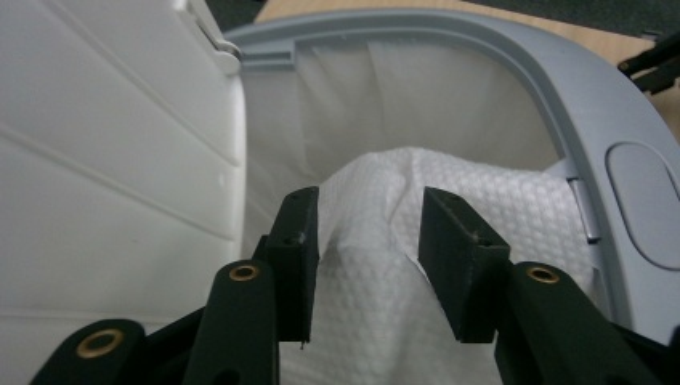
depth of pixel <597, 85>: 0.124 meters
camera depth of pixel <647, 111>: 0.121 meters
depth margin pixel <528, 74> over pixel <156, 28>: 0.022 meters
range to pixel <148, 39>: 0.108 meters
